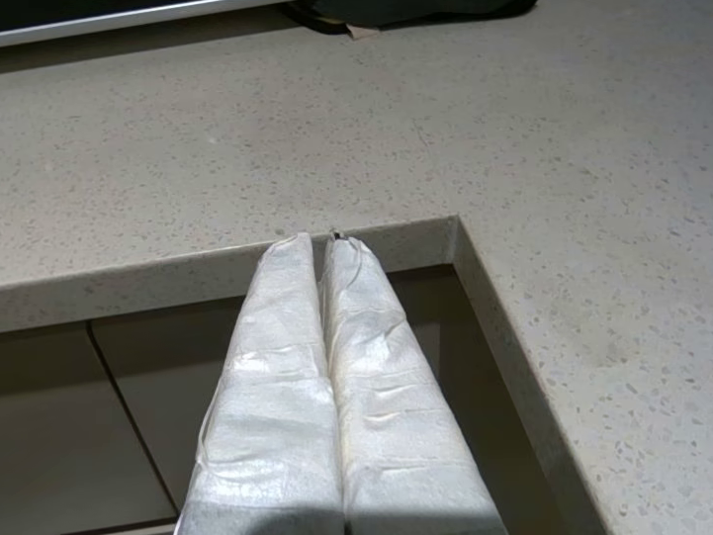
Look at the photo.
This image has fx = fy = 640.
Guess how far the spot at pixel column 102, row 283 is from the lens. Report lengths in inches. 13 inches.
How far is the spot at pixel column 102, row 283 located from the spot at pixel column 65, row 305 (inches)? 1 inch.
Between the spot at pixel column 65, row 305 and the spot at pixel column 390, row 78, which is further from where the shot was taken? The spot at pixel column 390, row 78.
